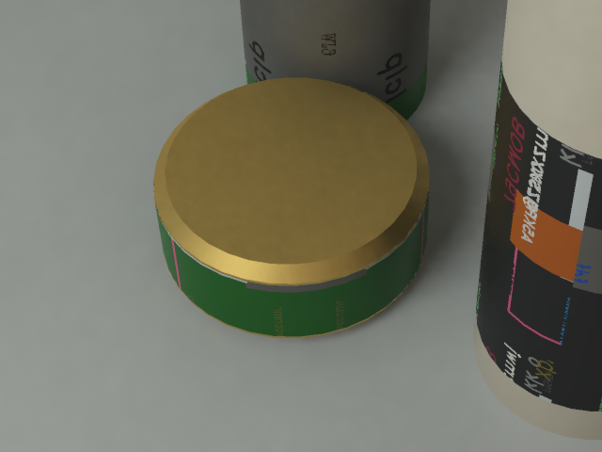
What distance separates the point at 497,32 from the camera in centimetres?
52.3

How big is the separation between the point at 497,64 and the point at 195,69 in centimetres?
10.9

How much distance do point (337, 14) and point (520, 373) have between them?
126 mm

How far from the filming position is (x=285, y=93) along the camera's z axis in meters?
0.46

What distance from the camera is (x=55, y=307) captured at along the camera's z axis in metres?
0.45

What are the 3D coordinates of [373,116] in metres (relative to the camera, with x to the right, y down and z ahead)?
(0.023, -0.034, 0.449)

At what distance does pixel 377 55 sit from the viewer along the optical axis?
46.1 centimetres

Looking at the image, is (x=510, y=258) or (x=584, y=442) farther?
(x=584, y=442)

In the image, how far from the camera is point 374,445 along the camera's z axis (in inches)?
16.24

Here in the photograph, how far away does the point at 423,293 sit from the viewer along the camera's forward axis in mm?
447

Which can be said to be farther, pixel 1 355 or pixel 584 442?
pixel 1 355

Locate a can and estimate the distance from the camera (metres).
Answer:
[293, 206], 0.426 metres

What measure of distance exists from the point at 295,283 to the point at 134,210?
8.4 centimetres

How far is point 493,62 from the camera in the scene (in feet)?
1.68

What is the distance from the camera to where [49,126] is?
499mm

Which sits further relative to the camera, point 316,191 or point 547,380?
point 316,191

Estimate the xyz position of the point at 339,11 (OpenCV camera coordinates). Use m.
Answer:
(0.012, -0.066, 0.443)

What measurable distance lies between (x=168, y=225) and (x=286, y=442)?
0.240 ft
